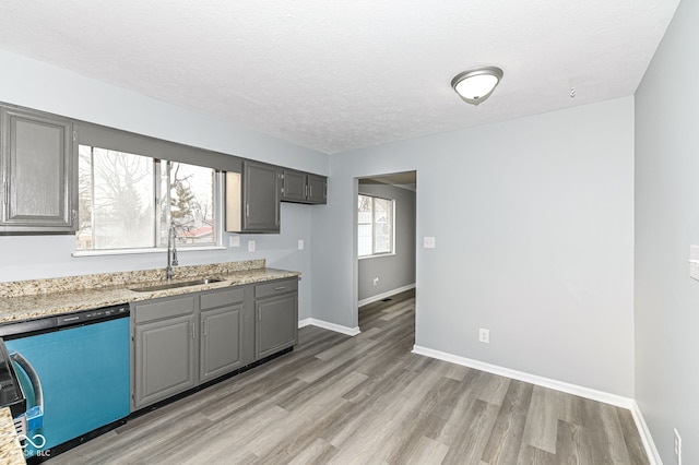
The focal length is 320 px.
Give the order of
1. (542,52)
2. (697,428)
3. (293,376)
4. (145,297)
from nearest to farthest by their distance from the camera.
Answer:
(697,428)
(542,52)
(145,297)
(293,376)

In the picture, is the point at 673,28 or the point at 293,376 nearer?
the point at 673,28

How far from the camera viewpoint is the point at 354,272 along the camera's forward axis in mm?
4301

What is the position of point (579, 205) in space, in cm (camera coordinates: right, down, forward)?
(196, -23, 275)

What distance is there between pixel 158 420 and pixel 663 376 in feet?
10.7

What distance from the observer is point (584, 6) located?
155cm

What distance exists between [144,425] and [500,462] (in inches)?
94.9

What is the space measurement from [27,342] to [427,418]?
260cm

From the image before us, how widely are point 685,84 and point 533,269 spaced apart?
180 centimetres

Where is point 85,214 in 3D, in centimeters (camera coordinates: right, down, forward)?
(-215, -15, 263)

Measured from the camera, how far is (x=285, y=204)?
14.3 ft

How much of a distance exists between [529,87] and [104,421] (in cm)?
382

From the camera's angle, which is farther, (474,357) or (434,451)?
(474,357)

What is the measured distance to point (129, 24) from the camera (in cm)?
173

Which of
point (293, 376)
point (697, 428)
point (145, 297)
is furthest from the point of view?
point (293, 376)

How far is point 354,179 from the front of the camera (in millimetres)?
4277

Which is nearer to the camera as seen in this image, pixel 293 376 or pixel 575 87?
pixel 575 87

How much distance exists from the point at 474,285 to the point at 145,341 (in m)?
2.93

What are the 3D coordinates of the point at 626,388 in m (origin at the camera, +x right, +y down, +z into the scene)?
(2.21, 1.24, 2.58)

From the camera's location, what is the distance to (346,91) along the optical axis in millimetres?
2502

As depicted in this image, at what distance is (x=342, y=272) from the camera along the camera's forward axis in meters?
4.39

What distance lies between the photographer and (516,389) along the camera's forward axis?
9.42 ft

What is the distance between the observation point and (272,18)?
166cm
